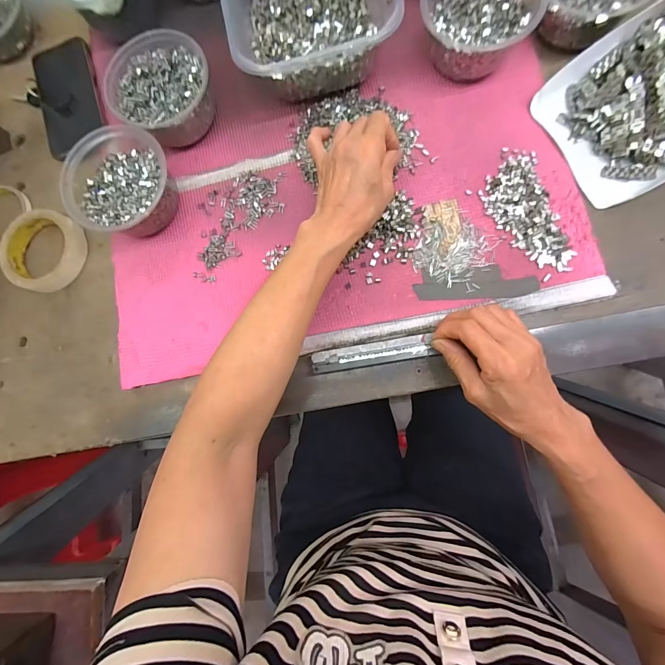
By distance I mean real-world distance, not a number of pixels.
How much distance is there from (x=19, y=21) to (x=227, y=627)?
2.428 feet

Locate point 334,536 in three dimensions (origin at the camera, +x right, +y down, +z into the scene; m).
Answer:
(0.003, 0.252, 0.420)

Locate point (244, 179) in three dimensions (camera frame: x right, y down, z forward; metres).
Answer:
(-0.104, -0.180, 0.401)

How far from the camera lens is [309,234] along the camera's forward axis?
12.11 inches

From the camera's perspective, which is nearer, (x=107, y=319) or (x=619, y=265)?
(x=619, y=265)

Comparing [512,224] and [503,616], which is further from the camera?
[512,224]

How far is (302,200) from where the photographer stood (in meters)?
0.392

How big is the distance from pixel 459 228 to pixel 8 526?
85.0 centimetres

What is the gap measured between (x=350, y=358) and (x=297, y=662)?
22.4 cm

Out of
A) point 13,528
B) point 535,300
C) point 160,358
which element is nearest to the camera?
point 535,300

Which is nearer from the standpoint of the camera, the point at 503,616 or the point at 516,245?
the point at 503,616

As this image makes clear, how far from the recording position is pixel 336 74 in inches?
14.32

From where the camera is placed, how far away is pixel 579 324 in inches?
13.60

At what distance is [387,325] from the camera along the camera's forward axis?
0.361m

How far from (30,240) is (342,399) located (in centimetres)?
43.7

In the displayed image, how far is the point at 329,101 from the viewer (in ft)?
1.292

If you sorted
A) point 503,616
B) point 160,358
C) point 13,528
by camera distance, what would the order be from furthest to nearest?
point 13,528 → point 160,358 → point 503,616

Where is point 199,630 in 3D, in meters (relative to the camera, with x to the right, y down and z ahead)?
(-0.073, 0.162, 0.186)

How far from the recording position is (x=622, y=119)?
339 mm

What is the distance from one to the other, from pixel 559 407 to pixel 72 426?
503 mm

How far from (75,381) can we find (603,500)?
53.7 cm

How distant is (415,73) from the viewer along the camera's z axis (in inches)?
15.51

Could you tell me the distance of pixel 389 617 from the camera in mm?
245
